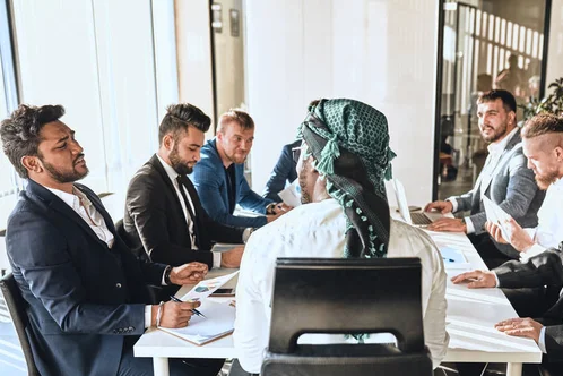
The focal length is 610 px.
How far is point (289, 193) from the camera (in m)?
3.656
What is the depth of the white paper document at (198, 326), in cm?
210.9
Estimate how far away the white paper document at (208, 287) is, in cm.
231.6
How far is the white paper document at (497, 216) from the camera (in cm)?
293.2
